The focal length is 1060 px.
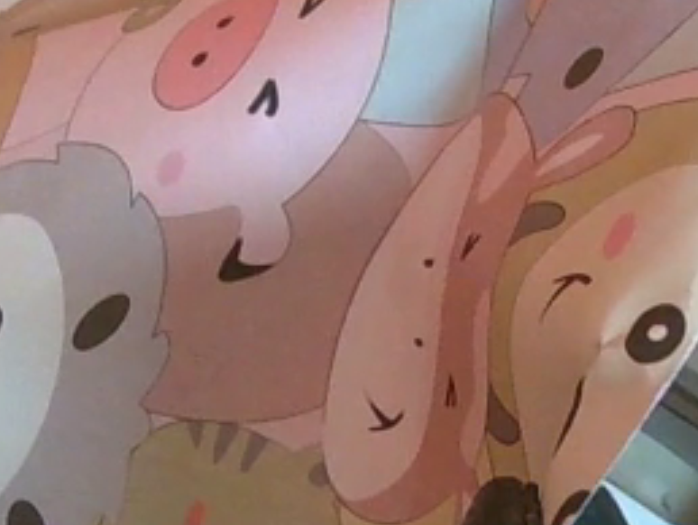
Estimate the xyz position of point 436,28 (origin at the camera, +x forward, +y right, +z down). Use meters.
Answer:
(0.180, 0.015, -0.040)

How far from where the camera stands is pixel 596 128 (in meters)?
0.136

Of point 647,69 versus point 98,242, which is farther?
point 98,242

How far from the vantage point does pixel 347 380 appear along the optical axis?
0.529 feet

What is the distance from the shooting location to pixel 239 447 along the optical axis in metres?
0.170

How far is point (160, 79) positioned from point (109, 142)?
0.053 ft

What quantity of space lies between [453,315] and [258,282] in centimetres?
4.6

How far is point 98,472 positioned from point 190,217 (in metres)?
0.046

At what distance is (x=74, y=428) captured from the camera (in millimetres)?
195

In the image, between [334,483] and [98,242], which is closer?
[334,483]

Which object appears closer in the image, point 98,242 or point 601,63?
point 601,63

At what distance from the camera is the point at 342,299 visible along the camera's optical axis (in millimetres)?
170

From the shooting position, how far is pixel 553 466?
0.102m

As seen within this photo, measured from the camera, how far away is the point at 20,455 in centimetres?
20.1

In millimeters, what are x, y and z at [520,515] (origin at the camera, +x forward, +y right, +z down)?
(84, 14, 20)

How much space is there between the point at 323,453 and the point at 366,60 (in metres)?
0.069

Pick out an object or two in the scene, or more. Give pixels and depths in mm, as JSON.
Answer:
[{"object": "paper bag", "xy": [196, 334], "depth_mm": 186}]

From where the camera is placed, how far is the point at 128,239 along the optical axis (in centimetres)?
20.6
